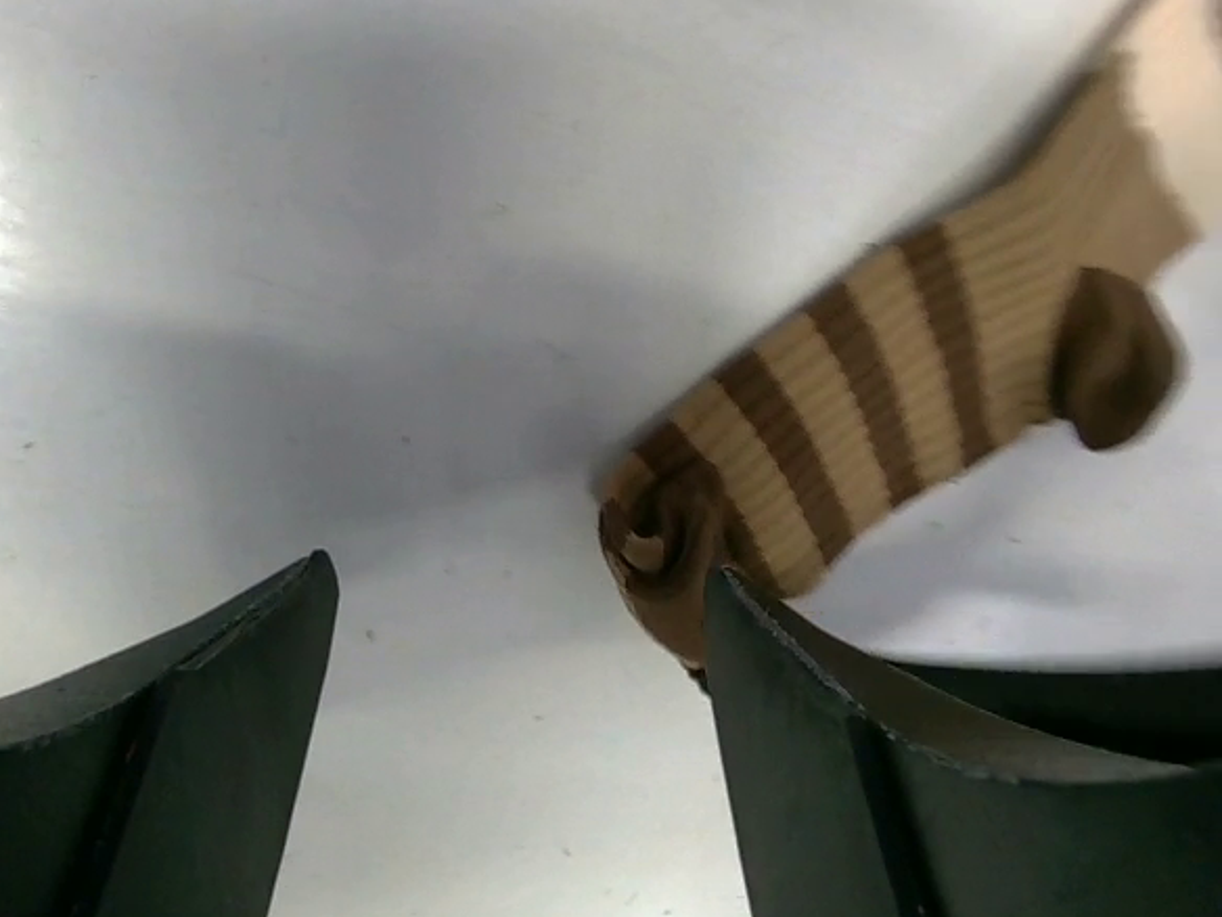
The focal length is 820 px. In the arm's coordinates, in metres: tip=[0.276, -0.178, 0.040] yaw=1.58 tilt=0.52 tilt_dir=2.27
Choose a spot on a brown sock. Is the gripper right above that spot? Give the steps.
Brown sock: pixel (1005, 319)
Going straight down, the gripper lands at: (457, 484)
Offset right in the image ≈ 0.143 m
Offset up in the image ≈ 0.022 m
Image right, in the arm's axes = (cos(yaw), sin(yaw)) = (cos(1.58), sin(1.58)) = (-0.009, 1.000)
Image up, in the arm's axes = (-sin(yaw), cos(yaw)) = (-1.000, -0.009)
Move = offset right × image right + offset up × image up = 0.143 × (-0.009, 1.000) + 0.022 × (-1.000, -0.009) = (-0.023, 0.143) m
New position = tip + move = (0.276, -0.178) + (-0.023, 0.143) = (0.253, -0.035) m
Length of the move = √((-0.023)² + 0.143²) = 0.145 m
Lined up (within 0.02 m)? 0.145 ≥ 0.02, so no
